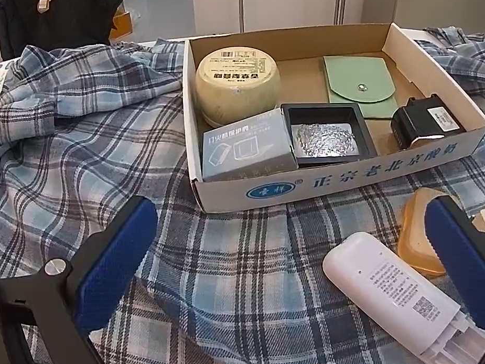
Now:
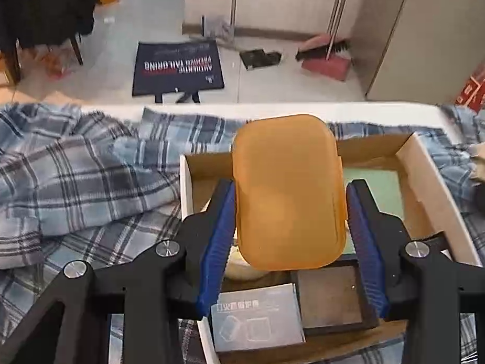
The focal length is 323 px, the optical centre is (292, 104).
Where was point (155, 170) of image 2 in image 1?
[165, 72]
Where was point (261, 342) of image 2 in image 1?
[249, 159]
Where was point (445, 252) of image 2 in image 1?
[439, 108]
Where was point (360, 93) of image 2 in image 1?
hidden
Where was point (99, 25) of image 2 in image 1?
hidden
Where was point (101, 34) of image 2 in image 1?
hidden
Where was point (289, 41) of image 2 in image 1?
hidden
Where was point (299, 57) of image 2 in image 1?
hidden
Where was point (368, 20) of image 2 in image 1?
[370, 18]
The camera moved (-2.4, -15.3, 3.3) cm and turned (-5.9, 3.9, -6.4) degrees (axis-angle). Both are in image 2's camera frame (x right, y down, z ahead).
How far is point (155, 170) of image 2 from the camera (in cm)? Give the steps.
Match in image 1: (165, 72)
Lens distortion: too large to triangulate
Depth by eye: about 29.3 cm
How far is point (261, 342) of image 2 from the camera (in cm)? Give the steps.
Match in image 1: (249, 159)
Lens distortion: too large to triangulate
Depth by eye: about 17.7 cm
